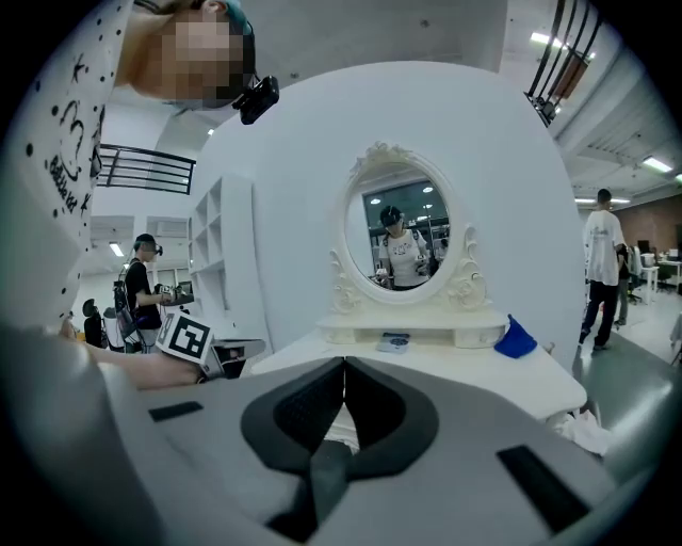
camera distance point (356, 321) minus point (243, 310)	-0.34 m.
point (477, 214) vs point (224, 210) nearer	Point (477, 214).
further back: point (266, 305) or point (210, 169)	Point (210, 169).
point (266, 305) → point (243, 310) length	0.18 m.
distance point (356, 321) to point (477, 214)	0.64 m.
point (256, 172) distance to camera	1.08 m.
